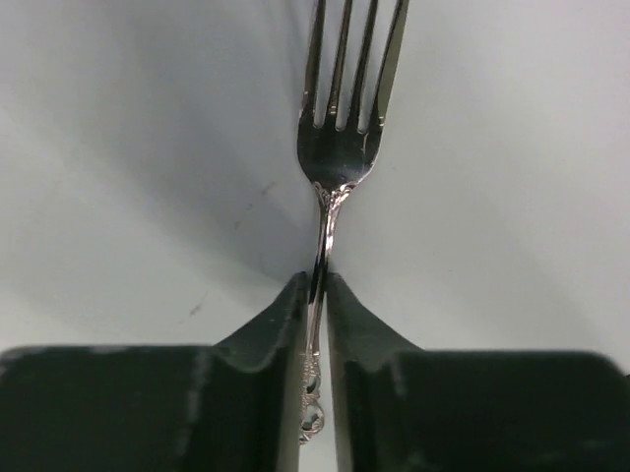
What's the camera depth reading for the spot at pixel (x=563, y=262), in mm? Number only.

142

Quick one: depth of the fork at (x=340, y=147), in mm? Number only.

119

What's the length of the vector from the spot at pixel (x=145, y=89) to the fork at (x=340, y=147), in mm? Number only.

63

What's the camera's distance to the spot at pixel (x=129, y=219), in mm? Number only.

141

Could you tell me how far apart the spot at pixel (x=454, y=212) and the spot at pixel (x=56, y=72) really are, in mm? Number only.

136

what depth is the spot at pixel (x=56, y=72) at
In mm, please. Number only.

117

